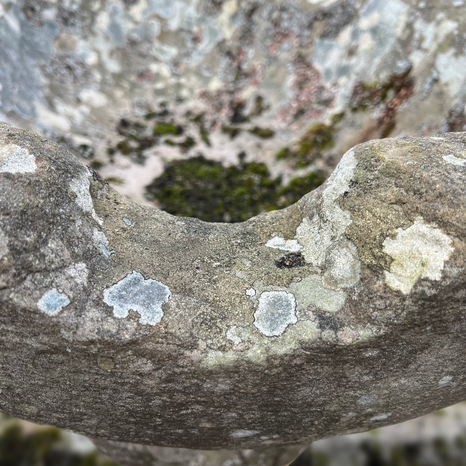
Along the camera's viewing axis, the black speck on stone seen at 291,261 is 10.8 inches out.
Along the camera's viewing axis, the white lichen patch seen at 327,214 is 10.7 inches out.
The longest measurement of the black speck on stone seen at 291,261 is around 0.6 inches.
